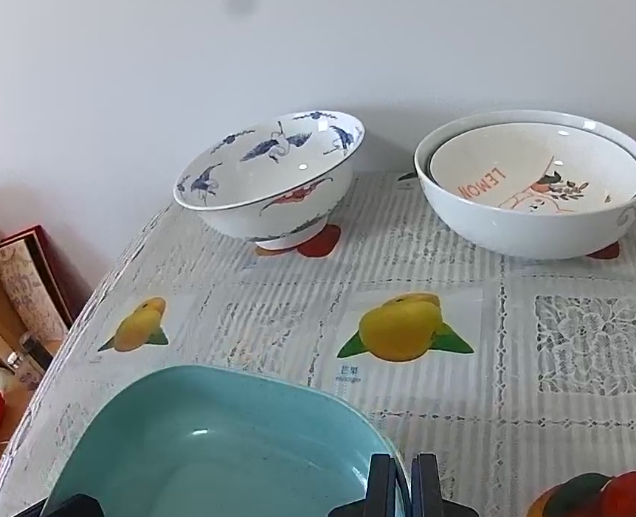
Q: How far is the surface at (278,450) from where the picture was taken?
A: 16.3 centimeters.
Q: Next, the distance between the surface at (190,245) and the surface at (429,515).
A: 44.3 centimeters.
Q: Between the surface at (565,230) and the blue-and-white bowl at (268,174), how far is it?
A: 31.8 centimeters.
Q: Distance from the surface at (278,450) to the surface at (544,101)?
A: 41.9 centimeters.
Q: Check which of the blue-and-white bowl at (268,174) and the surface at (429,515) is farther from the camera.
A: The blue-and-white bowl at (268,174).
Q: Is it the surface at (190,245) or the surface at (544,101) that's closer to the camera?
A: The surface at (544,101).
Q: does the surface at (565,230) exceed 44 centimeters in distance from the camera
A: No.
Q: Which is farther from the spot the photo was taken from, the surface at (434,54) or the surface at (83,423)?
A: The surface at (434,54).
